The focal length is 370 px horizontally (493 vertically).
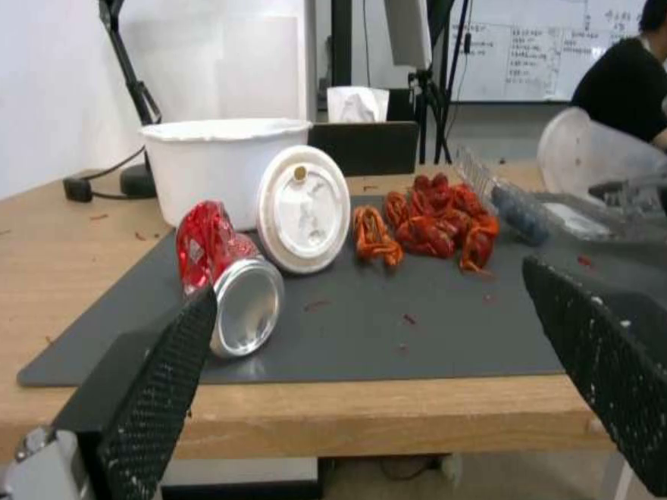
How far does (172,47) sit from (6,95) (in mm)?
369

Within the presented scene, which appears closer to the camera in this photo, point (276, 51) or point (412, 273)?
point (412, 273)

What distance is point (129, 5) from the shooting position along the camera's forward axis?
0.750 meters

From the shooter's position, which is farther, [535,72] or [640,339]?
[535,72]

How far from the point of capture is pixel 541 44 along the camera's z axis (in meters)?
2.430

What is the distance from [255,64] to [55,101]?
0.448m

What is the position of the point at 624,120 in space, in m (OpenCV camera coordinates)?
(1.264, -0.423, 1.582)

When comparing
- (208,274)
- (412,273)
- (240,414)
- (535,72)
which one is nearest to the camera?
(240,414)

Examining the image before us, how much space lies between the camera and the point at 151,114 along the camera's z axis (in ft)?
2.190

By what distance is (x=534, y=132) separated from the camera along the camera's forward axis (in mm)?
2741

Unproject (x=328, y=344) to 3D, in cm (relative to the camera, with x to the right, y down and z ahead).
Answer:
(-0.4, 5.0, 26.1)

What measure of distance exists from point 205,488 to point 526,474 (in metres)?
1.007

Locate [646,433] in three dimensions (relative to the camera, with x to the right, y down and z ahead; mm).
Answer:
(62, 27, 72)

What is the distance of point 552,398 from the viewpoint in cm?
21.3

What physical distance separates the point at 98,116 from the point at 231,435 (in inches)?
31.67

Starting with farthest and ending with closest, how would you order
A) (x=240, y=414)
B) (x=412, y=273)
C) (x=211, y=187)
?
(x=211, y=187)
(x=412, y=273)
(x=240, y=414)

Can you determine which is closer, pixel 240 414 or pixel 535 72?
pixel 240 414

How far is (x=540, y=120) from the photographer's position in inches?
106.94

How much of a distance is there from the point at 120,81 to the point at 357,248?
681 millimetres

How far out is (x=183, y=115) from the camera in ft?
2.640

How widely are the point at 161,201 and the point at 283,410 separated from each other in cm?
33.7

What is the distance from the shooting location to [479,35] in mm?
2399

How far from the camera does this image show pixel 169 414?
0.089m
